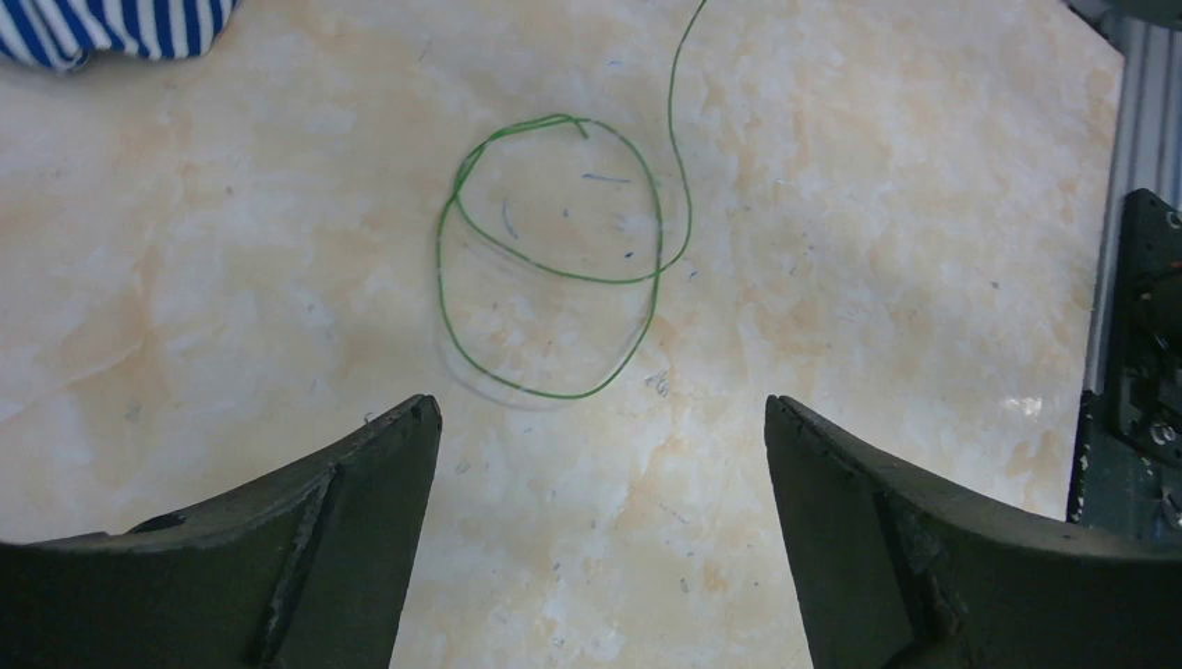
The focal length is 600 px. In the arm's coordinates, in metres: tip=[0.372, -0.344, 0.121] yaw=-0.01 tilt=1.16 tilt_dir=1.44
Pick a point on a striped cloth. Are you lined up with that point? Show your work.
Striped cloth: pixel (55, 31)
Spot straight below the gripper: (526, 448)
Offset right in the picture ≈ -0.171 m
Offset up in the picture ≈ 0.127 m
Picture right, in the arm's axes = (cos(yaw), sin(yaw)) = (cos(-0.01), sin(-0.01)) = (1.000, -0.010)
Picture up, in the arm's axes = (-sin(yaw), cos(yaw)) = (0.010, 1.000)
Move = offset right × picture right + offset up × picture up = -0.171 × (1.000, -0.010) + 0.127 × (0.010, 1.000) = (-0.170, 0.129) m
New position = tip + move = (0.372, -0.344) + (-0.170, 0.129) = (0.202, -0.215) m
Length of the move = √((-0.170)² + 0.129²) = 0.213 m
Lined up (within 0.02 m)? 0.213 ≥ 0.02, so no
